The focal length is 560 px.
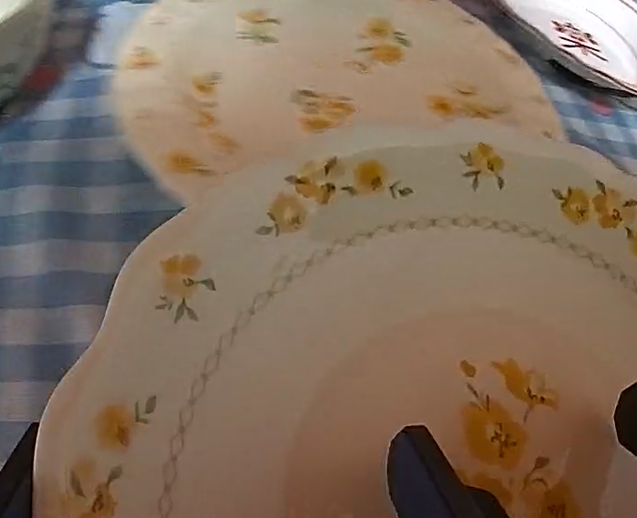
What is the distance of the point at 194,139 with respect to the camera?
19.8 centimetres

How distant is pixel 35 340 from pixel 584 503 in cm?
18.4

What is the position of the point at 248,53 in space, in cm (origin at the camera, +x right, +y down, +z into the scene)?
(-3.2, -10.1, 26.2)

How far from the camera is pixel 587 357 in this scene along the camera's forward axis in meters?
0.15

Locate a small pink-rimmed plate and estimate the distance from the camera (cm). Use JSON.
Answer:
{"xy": [584, 20], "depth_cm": 37.6}

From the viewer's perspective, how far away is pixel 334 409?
131 millimetres

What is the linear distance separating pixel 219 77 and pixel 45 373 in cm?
15.2

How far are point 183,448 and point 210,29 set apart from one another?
205mm

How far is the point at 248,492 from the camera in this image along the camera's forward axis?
0.377 feet

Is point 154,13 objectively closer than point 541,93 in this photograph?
Yes

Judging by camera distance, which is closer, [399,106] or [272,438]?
[272,438]

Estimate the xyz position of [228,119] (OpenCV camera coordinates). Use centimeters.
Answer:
(-3.8, -6.1, 23.5)

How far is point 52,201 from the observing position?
21.1 centimetres

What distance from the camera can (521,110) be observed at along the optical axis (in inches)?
9.82

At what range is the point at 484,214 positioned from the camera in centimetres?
16.0

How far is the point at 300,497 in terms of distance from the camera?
119 millimetres

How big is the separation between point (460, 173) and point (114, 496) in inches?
4.82

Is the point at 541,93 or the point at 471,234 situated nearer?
the point at 471,234
